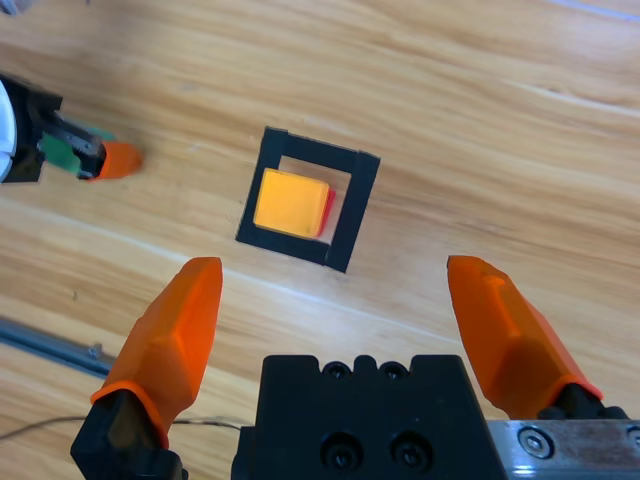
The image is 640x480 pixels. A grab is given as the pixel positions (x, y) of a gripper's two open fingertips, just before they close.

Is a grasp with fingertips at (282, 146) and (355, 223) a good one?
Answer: No

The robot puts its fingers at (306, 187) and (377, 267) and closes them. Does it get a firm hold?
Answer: No

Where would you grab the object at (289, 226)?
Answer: [[254, 194], [340, 216]]

